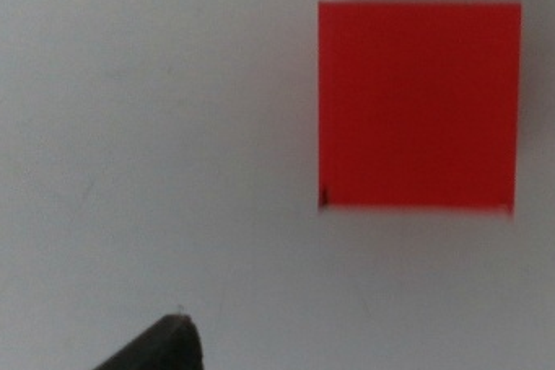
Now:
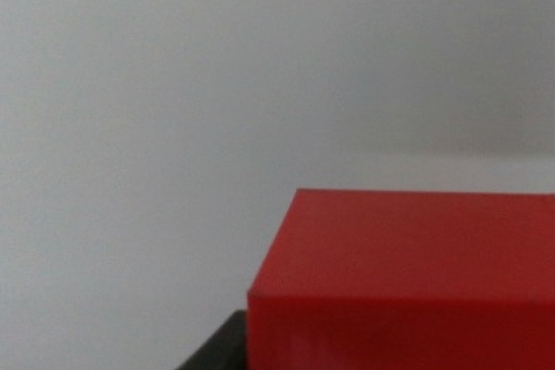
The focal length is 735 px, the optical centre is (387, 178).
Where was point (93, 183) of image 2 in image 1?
out of view
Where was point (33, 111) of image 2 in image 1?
out of view
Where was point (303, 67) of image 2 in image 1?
out of view
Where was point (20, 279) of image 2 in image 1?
out of view
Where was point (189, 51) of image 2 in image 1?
out of view
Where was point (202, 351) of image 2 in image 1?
on the gripper
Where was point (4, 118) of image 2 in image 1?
out of view
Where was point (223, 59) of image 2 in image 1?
out of view
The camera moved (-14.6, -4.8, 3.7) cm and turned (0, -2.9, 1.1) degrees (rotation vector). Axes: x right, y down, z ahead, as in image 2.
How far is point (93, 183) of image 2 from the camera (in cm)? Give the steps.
Same point in image 1: out of view, so can't triangulate
Estimated depth ~ 20.0 cm
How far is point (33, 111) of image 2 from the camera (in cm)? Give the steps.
Same point in image 1: out of view, so can't triangulate
Estimated depth ~ 19.7 cm
